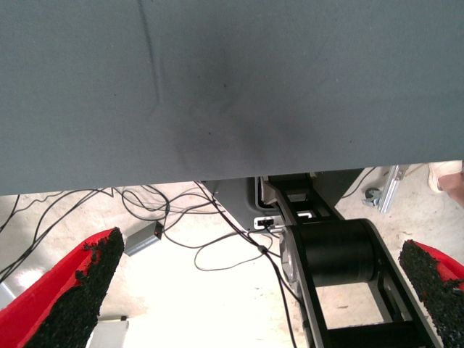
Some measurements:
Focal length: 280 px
(1) Does the black cylinder fit in 6 cm of space side to side?
[A] No [B] Yes
Solution: [A]
